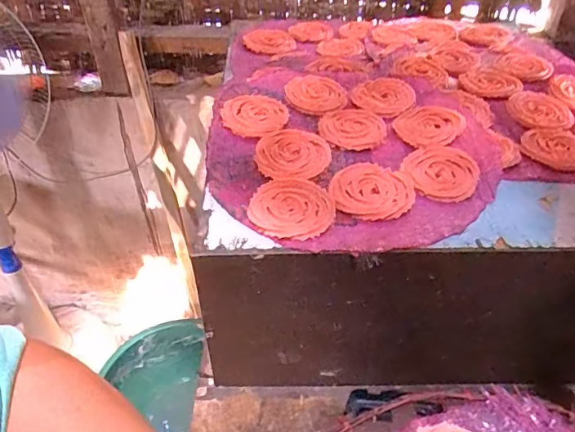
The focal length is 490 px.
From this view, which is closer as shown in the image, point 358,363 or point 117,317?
point 358,363

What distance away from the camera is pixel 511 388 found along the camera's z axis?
0.375m

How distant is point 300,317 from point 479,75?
433 mm

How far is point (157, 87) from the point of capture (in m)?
1.197

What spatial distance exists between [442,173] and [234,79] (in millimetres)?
316

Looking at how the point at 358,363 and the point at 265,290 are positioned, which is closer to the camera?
the point at 265,290

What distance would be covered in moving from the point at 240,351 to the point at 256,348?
20 mm

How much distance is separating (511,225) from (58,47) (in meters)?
1.107

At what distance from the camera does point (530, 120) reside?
612mm

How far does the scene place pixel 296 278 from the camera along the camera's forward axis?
0.477m

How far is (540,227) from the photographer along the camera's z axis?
478mm

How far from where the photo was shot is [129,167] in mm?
1250

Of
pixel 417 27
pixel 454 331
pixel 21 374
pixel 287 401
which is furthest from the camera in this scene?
pixel 417 27

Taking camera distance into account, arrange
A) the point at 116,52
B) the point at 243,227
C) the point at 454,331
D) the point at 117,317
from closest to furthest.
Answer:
the point at 243,227 < the point at 454,331 < the point at 116,52 < the point at 117,317

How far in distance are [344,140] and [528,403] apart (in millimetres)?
332

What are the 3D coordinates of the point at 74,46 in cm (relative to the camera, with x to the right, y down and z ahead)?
(-50.3, -40.1, 115.9)

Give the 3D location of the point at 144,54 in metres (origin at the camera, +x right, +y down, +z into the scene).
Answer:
(-0.326, -0.367, 1.117)

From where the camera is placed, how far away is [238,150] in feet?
1.882

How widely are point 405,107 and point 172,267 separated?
105.5cm

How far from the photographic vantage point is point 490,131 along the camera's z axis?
1.929 feet

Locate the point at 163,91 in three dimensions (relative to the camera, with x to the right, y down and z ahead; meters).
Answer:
(-0.301, -0.303, 1.192)

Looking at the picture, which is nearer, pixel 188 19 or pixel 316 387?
pixel 316 387

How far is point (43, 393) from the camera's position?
0.276m
